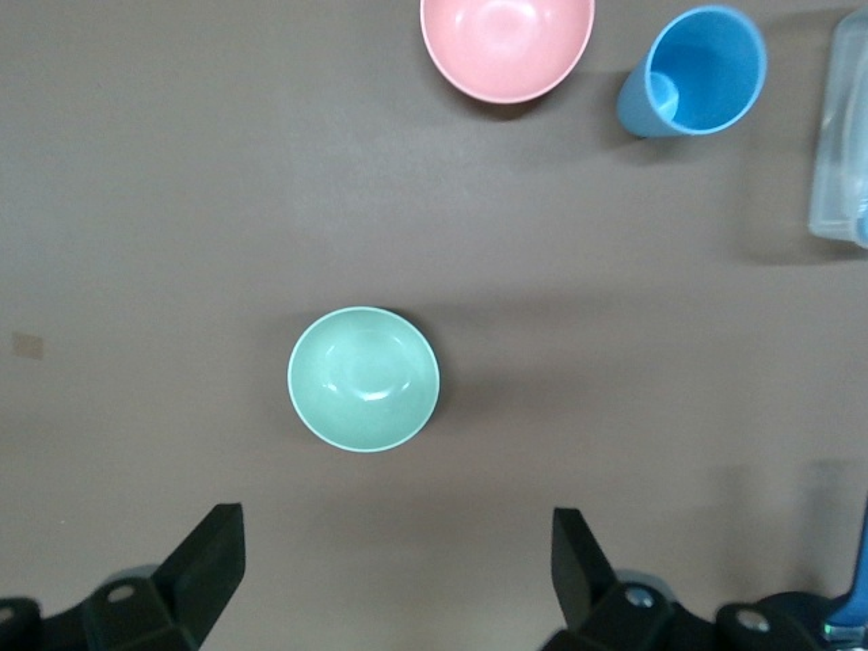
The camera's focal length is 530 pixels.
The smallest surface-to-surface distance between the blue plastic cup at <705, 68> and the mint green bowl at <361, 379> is 25 centimetres.
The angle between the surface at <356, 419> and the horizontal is 54 degrees.
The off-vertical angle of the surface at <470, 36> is 74 degrees.
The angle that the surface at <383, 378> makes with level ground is 3 degrees.
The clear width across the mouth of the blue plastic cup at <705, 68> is 8 centimetres.
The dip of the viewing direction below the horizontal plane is 78 degrees.
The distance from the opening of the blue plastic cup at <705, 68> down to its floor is 10 centimetres.
